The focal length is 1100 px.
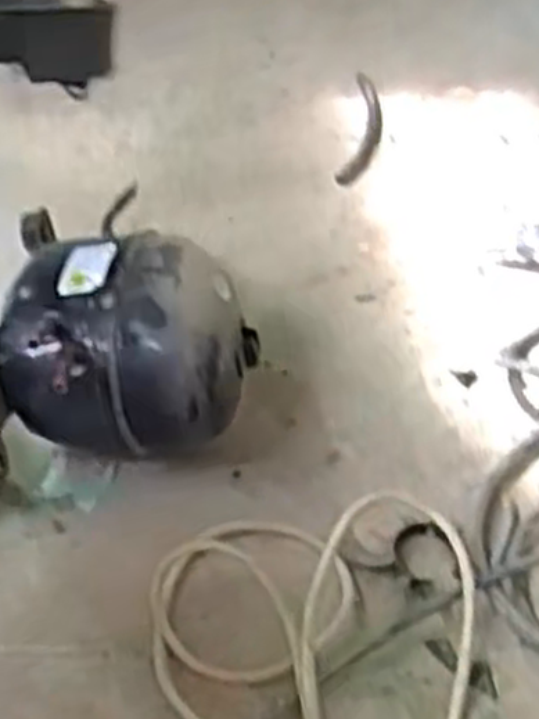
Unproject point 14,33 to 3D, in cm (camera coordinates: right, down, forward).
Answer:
(-15.1, -19.3, 64.1)

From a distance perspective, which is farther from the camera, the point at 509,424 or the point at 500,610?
the point at 509,424

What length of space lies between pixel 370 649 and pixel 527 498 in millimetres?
145

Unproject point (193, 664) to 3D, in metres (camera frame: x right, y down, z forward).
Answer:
(-0.043, 0.172, 0.619)

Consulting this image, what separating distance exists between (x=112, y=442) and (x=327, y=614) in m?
0.18

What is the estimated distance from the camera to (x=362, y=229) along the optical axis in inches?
34.59

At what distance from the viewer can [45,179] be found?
0.95 metres

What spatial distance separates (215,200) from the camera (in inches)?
36.25

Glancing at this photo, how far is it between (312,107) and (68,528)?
0.48 m

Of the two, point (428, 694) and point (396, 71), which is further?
point (396, 71)

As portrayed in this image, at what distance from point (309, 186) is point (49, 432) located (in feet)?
1.10

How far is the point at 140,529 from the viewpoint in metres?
0.69

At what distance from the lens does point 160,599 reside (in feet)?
2.09

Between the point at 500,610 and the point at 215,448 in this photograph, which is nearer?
the point at 500,610

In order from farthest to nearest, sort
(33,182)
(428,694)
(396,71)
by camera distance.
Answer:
(396,71)
(33,182)
(428,694)

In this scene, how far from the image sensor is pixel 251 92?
1.02 m

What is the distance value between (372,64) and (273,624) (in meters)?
0.62

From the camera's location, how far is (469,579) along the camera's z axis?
63.8cm

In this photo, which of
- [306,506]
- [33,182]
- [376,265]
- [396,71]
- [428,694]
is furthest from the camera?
[396,71]

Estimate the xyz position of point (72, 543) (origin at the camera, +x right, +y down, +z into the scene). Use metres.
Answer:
(-0.124, 0.116, 0.685)

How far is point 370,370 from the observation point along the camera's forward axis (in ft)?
2.56

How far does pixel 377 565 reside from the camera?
0.67m

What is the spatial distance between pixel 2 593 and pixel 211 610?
129 millimetres
